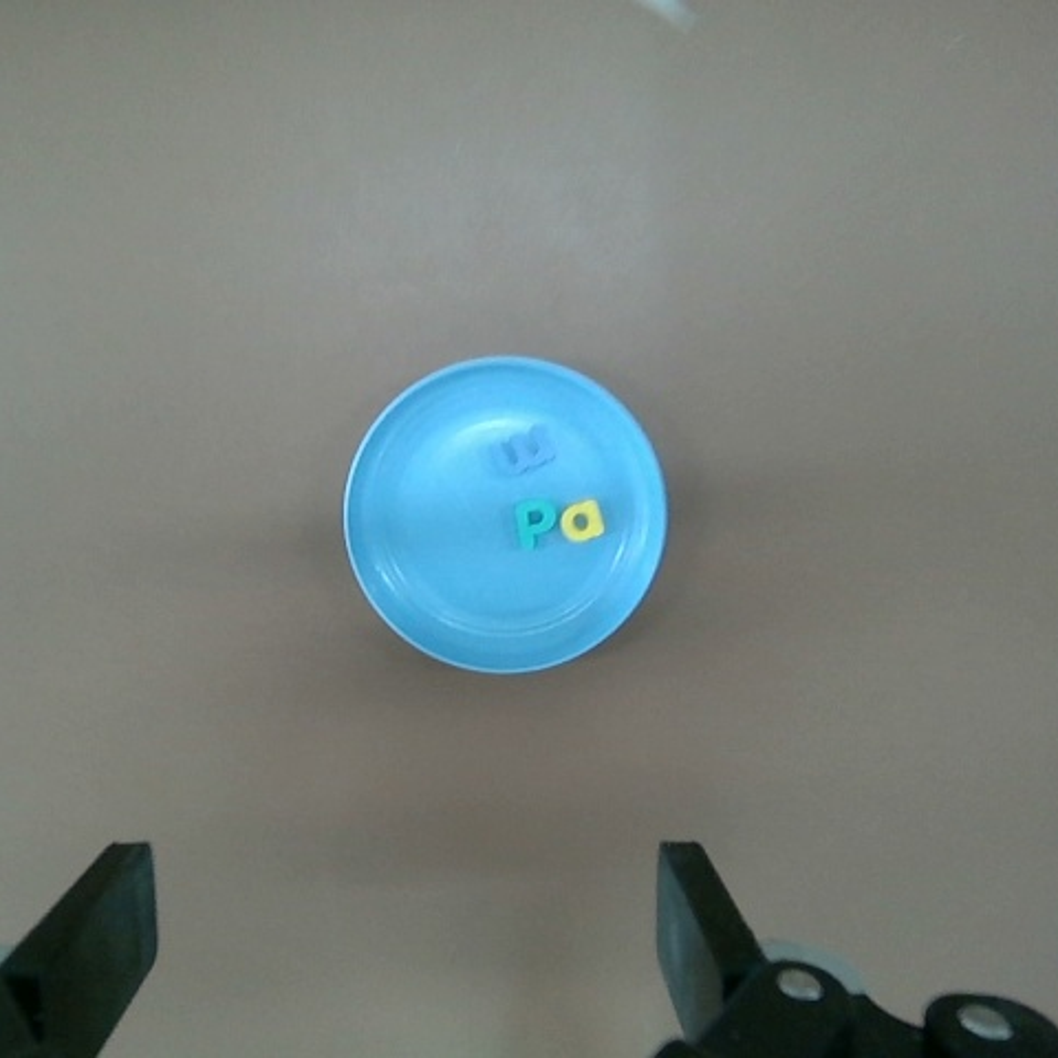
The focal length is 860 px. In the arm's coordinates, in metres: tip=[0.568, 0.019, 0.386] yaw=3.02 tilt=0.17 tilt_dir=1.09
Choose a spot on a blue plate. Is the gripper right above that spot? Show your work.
Blue plate: at (508, 497)
Going straight down, the gripper lands at: (484, 484)
Gap right in the image ≈ 0.015 m
Gap up in the image ≈ -0.008 m
Image right, in the arm's axes = (cos(yaw), sin(yaw)) = (cos(3.02), sin(3.02)) = (-0.993, 0.121)
Image up, in the arm's axes = (-sin(yaw), cos(yaw)) = (-0.121, -0.993)
Move = gap right × image right + gap up × image up = 0.015 × (-0.993, 0.121) + (-0.008) × (-0.121, -0.993) = (-0.014, 0.010) m
Target = tip + move = (0.568, 0.019) + (-0.014, 0.010) = (0.554, 0.029) m
Length of the move = √((-0.014)² + 0.010²) = 0.017 m
Lined up (within 0.02 m)? 0.017 < 0.02, so yes
